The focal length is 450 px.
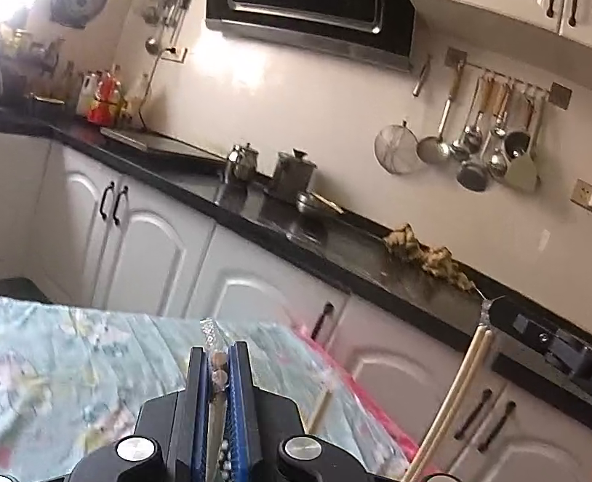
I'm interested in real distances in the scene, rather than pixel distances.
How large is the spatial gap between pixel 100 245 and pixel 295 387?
89.9 cm

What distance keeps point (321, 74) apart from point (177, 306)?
3.164ft

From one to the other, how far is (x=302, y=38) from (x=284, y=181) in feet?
1.771

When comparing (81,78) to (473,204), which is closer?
(473,204)

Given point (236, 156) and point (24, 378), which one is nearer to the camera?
point (24, 378)

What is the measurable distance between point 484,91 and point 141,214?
1.131 meters

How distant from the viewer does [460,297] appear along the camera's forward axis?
1.107 meters

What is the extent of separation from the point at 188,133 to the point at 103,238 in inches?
27.54

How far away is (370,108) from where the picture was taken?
4.848ft

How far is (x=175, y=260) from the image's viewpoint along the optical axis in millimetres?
1182

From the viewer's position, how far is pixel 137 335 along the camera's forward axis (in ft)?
2.289

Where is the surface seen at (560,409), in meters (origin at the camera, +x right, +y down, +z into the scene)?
(0.530, 0.310, 0.718)

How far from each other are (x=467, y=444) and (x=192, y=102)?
1640 mm

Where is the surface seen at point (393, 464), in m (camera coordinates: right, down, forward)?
(0.160, 0.333, 0.615)

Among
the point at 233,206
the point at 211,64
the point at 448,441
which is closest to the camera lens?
the point at 448,441

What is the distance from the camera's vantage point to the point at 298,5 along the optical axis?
4.735ft

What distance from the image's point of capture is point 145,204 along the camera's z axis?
1.228 metres

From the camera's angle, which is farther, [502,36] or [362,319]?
[502,36]

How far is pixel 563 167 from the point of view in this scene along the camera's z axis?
119.3cm

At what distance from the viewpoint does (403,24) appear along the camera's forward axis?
127.1 cm

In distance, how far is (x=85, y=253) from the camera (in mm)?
1375

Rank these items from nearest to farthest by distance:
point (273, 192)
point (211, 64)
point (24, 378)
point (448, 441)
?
point (24, 378) → point (448, 441) → point (273, 192) → point (211, 64)

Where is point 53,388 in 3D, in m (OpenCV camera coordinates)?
(-0.304, 0.190, 0.490)
